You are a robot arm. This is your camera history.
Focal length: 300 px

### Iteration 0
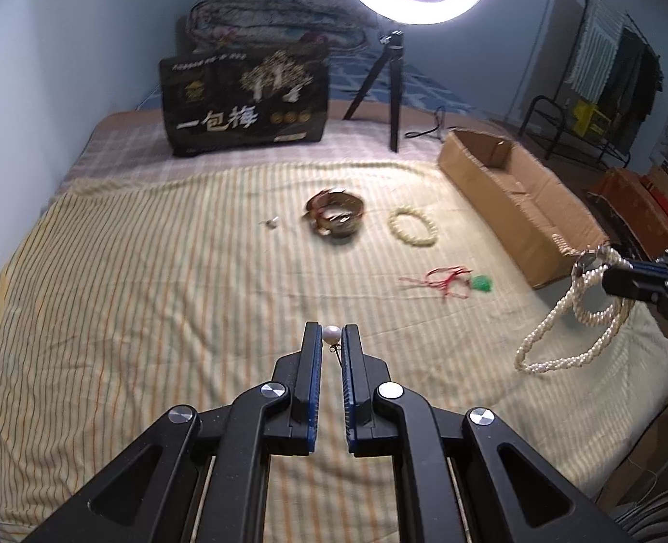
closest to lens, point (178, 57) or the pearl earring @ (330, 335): The pearl earring @ (330, 335).

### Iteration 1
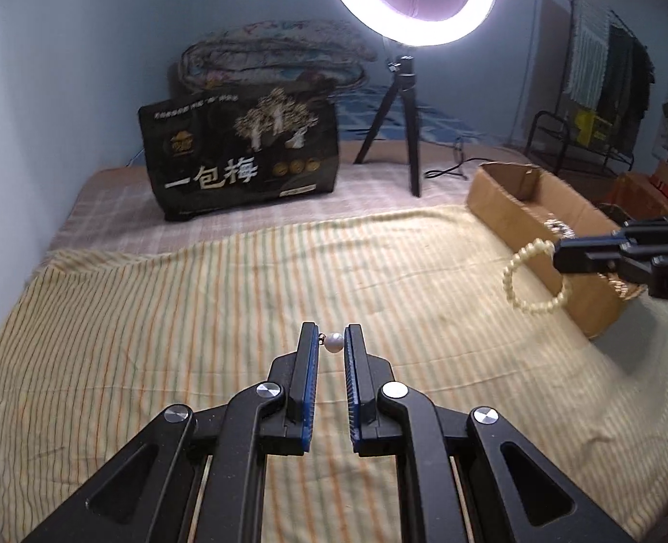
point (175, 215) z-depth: 0.329 m.
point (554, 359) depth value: 0.204 m.
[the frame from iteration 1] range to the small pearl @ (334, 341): 0.130 m.
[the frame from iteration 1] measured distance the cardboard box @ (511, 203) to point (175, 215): 0.399 m.
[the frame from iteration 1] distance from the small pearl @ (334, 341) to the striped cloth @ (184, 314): 0.156 m.
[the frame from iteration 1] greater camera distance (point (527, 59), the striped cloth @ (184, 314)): Point (527, 59).
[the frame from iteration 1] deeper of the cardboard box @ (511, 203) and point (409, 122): Point (409, 122).
